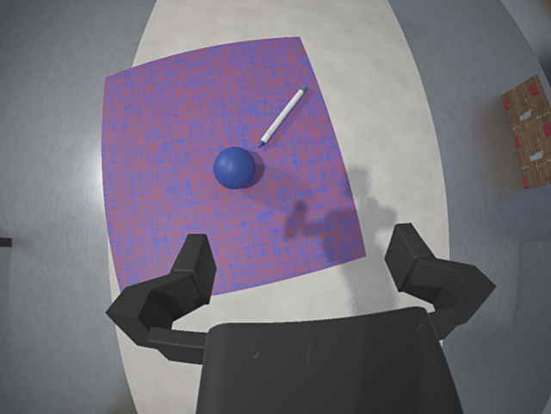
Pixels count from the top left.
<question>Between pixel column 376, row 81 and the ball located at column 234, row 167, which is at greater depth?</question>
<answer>pixel column 376, row 81</answer>
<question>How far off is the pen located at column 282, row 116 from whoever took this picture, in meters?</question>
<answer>around 0.352 m</answer>
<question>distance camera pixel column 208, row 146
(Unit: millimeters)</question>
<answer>around 344 mm</answer>
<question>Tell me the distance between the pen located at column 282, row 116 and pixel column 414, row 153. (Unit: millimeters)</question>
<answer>around 246 mm</answer>
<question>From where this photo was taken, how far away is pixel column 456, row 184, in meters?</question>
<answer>around 1.077 m</answer>
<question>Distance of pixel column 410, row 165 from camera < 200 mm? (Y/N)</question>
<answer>N</answer>
